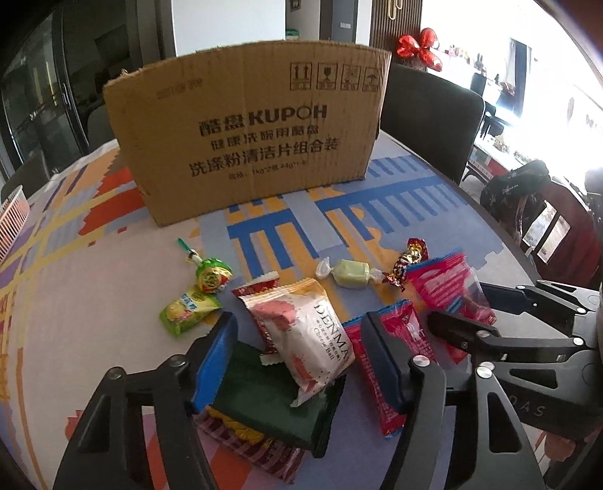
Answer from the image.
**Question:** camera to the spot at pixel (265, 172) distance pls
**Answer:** 0.199 meters

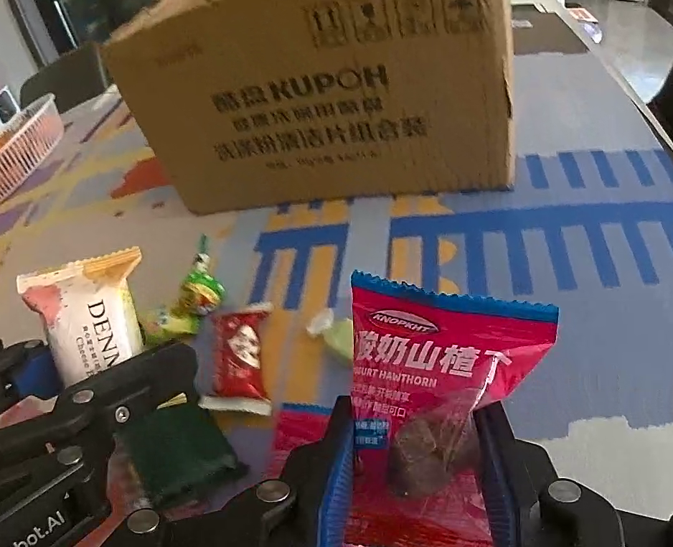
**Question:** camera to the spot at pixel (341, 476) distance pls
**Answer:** 0.084 meters

